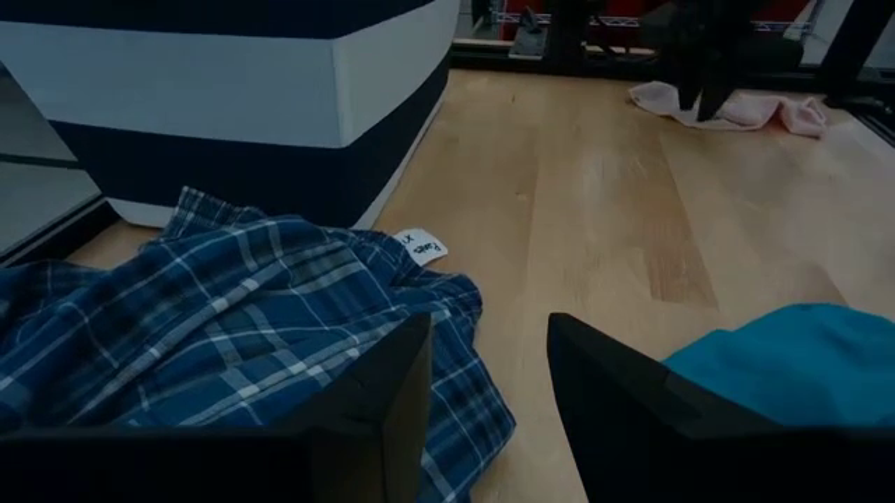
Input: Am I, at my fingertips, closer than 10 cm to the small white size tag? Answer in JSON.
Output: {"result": false}
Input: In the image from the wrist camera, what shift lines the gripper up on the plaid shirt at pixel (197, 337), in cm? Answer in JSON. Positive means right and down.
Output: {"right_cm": -9.8, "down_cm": 2.5}
